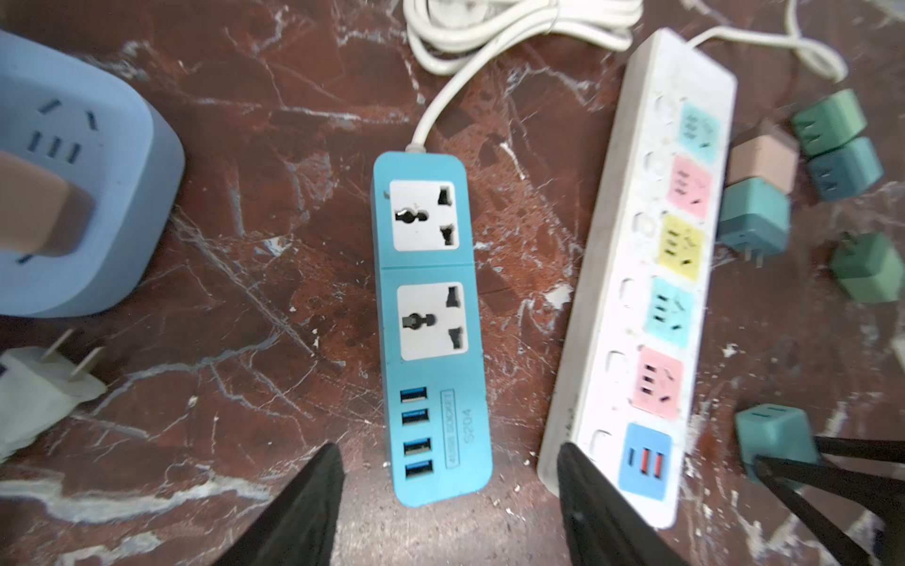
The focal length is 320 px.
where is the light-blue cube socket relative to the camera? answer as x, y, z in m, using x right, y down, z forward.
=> (-0.133, -0.046, 0.130)
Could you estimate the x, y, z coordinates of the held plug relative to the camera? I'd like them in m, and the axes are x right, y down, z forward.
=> (0.225, 0.101, 0.221)
